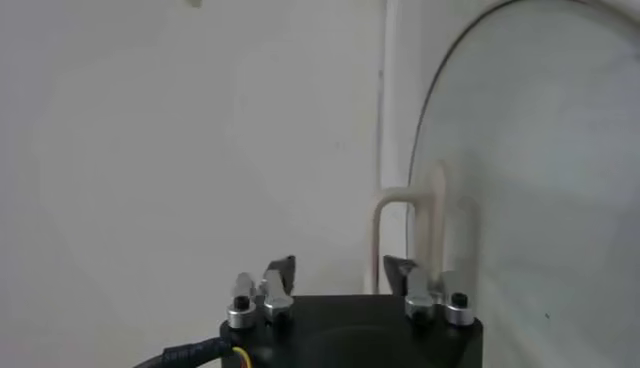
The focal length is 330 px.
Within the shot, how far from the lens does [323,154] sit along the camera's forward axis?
0.533m

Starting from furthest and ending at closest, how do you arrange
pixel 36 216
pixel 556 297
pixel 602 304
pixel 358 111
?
pixel 36 216 > pixel 358 111 > pixel 556 297 > pixel 602 304

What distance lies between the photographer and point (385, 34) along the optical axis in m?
0.482

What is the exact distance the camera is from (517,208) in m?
0.176

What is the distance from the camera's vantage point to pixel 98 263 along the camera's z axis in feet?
1.900

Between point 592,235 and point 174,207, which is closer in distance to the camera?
point 592,235

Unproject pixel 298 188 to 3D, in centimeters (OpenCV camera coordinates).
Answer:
(-4.1, 0.2, 54.5)

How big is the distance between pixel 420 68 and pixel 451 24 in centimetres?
7.3

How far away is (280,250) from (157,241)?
21.5 cm

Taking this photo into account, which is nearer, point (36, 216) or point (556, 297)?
point (556, 297)

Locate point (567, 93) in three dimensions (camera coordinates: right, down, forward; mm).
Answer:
(104, -40, 138)

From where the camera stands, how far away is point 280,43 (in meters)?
0.499

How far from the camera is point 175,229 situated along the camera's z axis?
563mm

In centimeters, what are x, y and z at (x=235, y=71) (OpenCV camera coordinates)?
(-13.6, -17.9, 50.8)

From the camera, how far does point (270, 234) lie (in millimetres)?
562

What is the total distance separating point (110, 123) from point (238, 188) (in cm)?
22.9

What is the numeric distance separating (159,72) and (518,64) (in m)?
0.505

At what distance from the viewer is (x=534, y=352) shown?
0.544 feet

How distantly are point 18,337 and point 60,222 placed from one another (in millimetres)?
256

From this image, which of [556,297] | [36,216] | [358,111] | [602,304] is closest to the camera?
[602,304]

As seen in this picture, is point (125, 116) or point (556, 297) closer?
point (556, 297)

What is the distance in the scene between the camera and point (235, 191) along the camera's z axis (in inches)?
21.55

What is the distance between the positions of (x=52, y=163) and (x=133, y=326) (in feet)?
1.051
